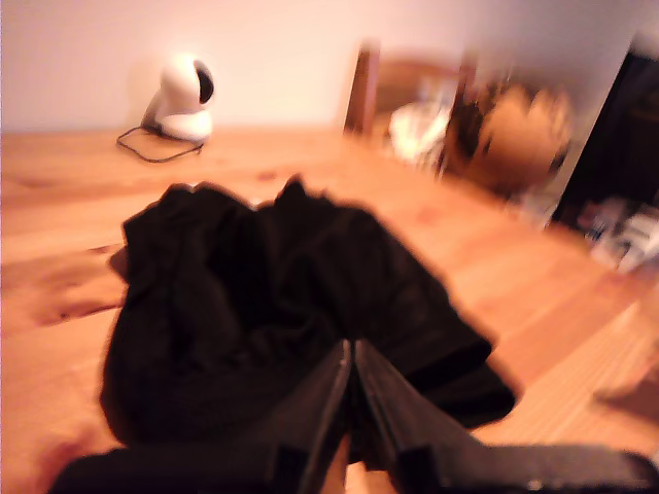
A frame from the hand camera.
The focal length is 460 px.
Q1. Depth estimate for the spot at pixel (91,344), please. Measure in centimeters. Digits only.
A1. 33.7

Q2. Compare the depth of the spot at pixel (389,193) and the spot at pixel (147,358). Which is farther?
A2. spot at pixel (389,193)

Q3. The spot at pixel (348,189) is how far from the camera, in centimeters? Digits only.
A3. 69.4

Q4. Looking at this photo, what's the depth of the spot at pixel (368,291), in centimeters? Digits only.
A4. 39.3

